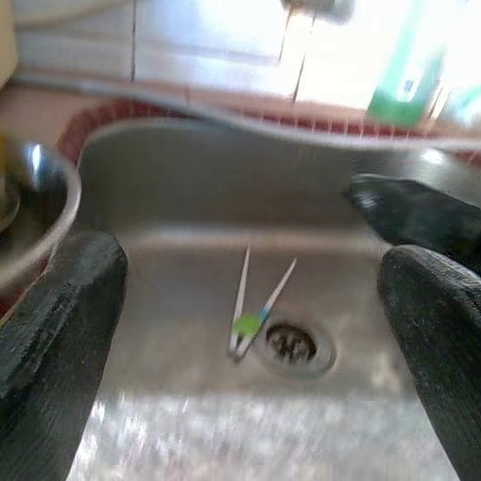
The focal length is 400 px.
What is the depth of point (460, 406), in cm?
7.1
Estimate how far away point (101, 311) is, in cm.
8.3
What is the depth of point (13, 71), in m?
0.337
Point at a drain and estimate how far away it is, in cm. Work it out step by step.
Location: (294, 346)
Edges: (264, 327), (330, 366)
Span in pixels = sqrt((330 - 264)^2 + (366 - 327)^2) = 77 px
Physical span: about 7.2 cm
Distance from the camera = focal length * physical span / span in pixels = 400 * 7.2 / 77 = 37.4 cm
